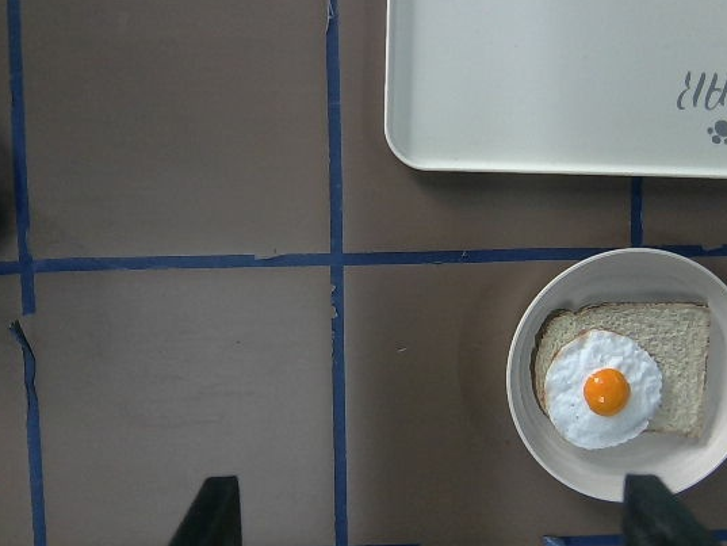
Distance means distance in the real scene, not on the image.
Prompt: Distance from pixel (546, 474) to pixel (622, 159)? Answer in a sentence.
Response: The actual distance between pixel (622, 159) and pixel (546, 474) is close to 26.3cm.

Prompt: What's the distance to pixel (516, 279) from the camera position? Answer in a sentence.
Response: By my estimate, pixel (516, 279) is 50.3cm from the camera.

Prompt: Depth estimate for pixel (622, 159), please. Answer in a sentence.
Response: Along the camera's viewing axis, pixel (622, 159) is 49.5cm out.

